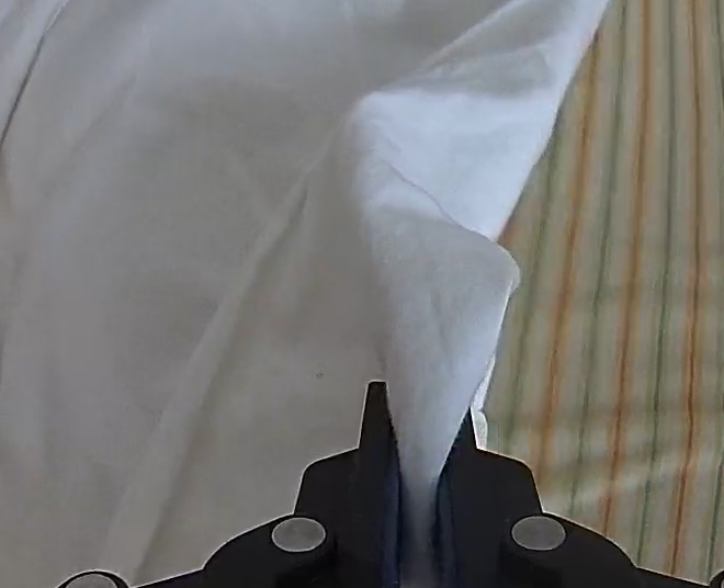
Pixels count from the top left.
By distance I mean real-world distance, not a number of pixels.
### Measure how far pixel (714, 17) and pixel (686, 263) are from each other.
10.5 cm

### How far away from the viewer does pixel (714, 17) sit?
21.2 cm

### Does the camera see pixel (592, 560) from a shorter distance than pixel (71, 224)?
Yes

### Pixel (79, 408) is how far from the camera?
21.4 cm

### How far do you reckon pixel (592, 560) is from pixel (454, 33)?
20.6 cm

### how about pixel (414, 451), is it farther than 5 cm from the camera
Yes

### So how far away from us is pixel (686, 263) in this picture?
18.1 cm

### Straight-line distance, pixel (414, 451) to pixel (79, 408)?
15.2 cm

